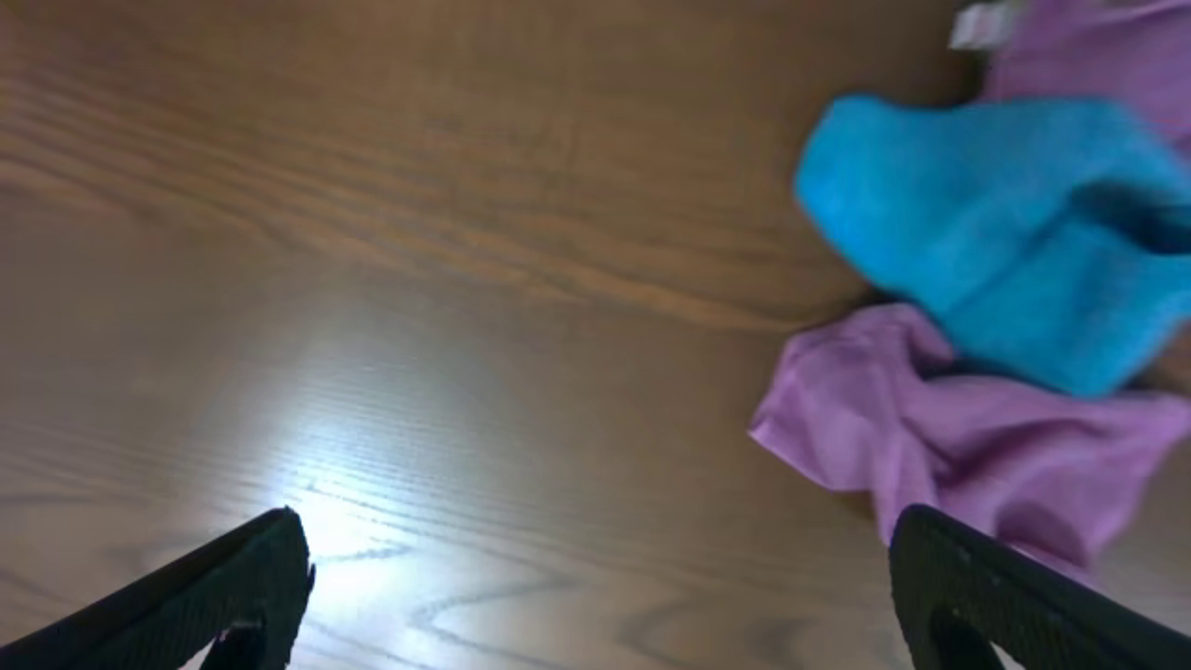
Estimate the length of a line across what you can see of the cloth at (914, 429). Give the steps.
Actual size ~ 24.7 cm
Opposite edges: (772, 381), (1137, 505)
Size in the image = sqrt((1137 - 772)**2 + (505 - 381)**2) = 385 px
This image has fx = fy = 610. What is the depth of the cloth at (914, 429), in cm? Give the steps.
Depth = focal length * actual size / size in the image = 610 * 24.7 / 385 = 39.1 cm
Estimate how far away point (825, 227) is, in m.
0.377
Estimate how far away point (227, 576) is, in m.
0.075
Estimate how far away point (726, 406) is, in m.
0.394
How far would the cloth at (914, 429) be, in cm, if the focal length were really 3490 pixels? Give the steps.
Depth = focal length * actual size / size in the image = 3490 * 24.7 / 385 = 223.9 cm
